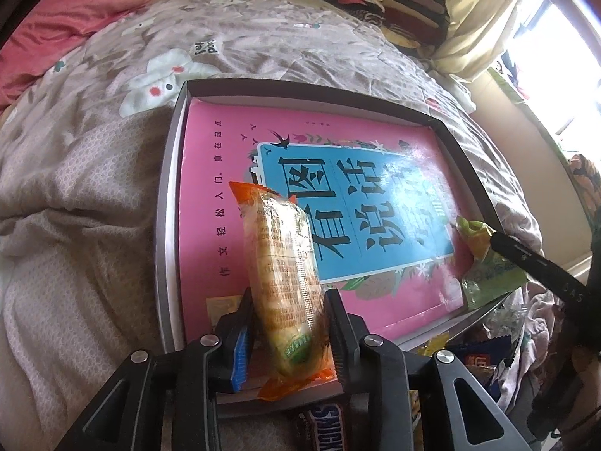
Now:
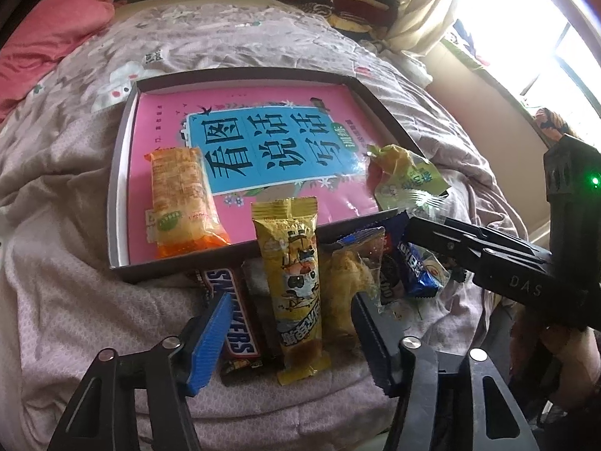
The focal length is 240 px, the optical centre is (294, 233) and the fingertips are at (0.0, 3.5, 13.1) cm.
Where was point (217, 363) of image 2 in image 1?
out of view
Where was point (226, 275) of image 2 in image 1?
[334, 412]
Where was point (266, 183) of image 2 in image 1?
[367, 271]
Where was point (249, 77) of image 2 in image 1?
[332, 101]
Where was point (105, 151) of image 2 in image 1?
[141, 191]
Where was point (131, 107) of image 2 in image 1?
[179, 118]
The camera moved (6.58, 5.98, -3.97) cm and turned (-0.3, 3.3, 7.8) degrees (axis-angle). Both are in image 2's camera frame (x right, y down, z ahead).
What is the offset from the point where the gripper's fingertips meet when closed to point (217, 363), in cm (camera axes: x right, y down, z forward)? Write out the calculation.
Match in image 1: out of view, so can't triangulate
Depth ≈ 12.8 cm
Right of the camera ≈ -4.8 cm
Down from the camera ≈ 8.1 cm
From the fingertips = (right, down, depth) − fingertips = (-4.8, 8.1, 12.8) − (0.0, 3.5, 13.1) = (-4.8, 4.6, -0.3) cm
If I closed now, would that point be between the fingertips? no
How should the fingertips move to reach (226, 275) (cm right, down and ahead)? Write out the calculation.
Match in image 1: (334, 412)
Lens distortion: too large to triangulate
Depth ≈ 13.5 cm
Right of the camera ≈ -4.0 cm
Down from the camera ≈ 2.5 cm
From the fingertips = (right, down, depth) − fingertips = (-4.0, 2.5, 13.5) − (0.0, 3.5, 13.1) = (-4.0, -1.0, 0.4) cm
If I closed now, would that point be between the fingertips? maybe
